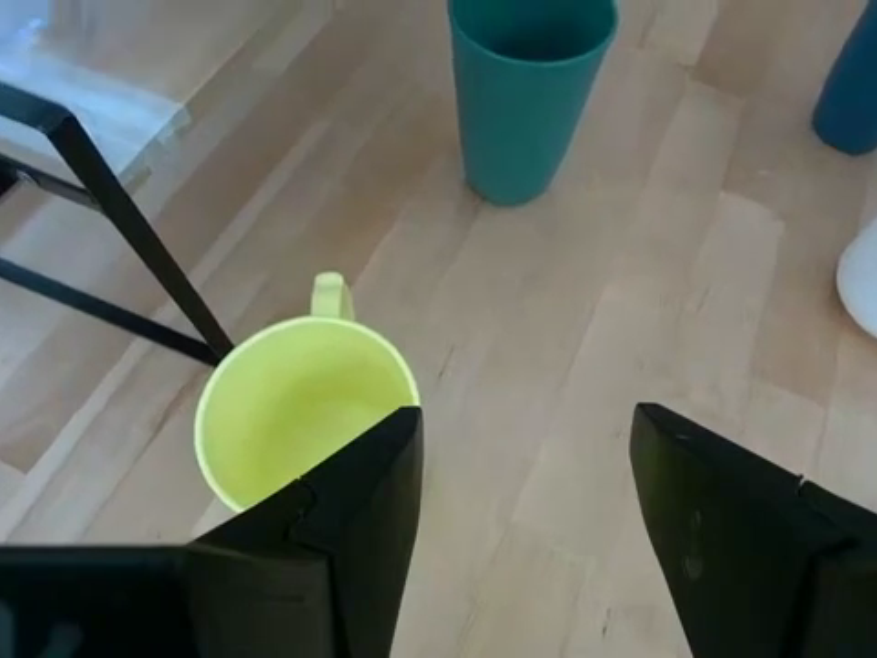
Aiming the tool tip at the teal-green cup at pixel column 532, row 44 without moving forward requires 1.2 in right and 3.9 in up.
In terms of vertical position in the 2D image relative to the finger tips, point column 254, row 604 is further down.
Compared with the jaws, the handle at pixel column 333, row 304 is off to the left.
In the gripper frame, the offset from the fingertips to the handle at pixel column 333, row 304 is 2.7 in left, 0.9 in down and 6.2 in forward.
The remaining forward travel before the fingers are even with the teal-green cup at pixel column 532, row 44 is 11.4 in.
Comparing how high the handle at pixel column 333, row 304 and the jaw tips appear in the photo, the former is higher.
